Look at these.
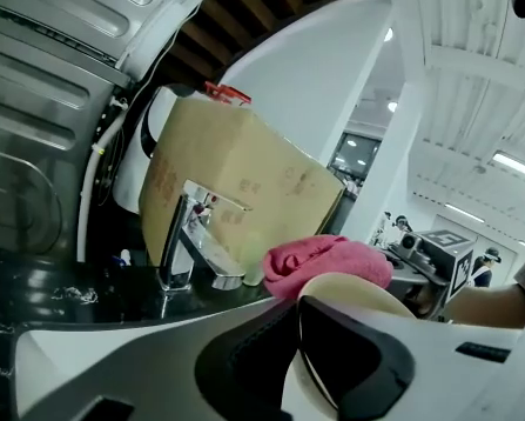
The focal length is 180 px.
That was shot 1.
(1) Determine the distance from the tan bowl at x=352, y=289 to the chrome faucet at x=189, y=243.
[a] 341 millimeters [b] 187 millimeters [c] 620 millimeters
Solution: b
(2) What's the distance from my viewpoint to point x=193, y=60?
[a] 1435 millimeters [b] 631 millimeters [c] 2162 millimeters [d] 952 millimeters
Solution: a
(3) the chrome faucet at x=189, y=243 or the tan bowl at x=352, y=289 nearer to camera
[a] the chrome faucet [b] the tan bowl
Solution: b
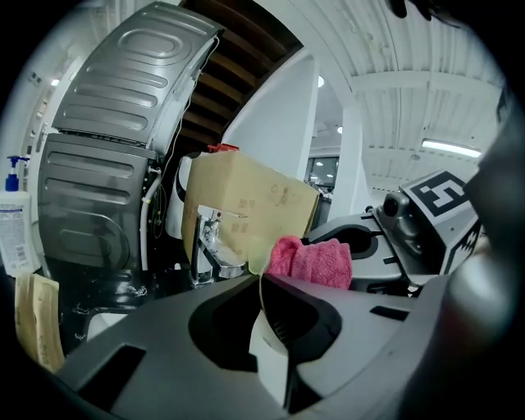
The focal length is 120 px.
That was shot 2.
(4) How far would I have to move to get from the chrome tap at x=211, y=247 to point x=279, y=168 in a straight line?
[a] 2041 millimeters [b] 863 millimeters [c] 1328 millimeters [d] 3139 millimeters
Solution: b
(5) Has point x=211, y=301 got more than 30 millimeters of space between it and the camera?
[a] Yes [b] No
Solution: a
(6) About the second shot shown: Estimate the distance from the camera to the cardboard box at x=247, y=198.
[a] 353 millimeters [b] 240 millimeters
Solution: a
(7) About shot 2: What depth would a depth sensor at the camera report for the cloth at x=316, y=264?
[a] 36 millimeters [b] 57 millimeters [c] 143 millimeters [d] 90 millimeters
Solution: d
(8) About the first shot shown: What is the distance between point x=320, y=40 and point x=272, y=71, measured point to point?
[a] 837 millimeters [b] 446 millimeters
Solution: b
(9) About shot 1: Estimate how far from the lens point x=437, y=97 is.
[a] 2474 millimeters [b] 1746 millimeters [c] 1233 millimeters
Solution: c
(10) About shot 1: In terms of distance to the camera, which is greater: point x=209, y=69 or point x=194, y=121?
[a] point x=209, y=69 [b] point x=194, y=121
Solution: a
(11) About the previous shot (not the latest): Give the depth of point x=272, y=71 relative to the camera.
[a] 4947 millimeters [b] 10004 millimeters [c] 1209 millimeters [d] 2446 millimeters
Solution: c
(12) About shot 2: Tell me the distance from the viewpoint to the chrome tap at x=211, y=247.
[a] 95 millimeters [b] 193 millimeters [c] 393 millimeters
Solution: b
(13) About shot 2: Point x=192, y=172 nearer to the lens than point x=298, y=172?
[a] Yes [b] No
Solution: a
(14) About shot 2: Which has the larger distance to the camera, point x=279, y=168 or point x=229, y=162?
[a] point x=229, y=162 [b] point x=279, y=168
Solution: b
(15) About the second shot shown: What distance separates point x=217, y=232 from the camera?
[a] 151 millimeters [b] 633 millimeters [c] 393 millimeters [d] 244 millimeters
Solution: d
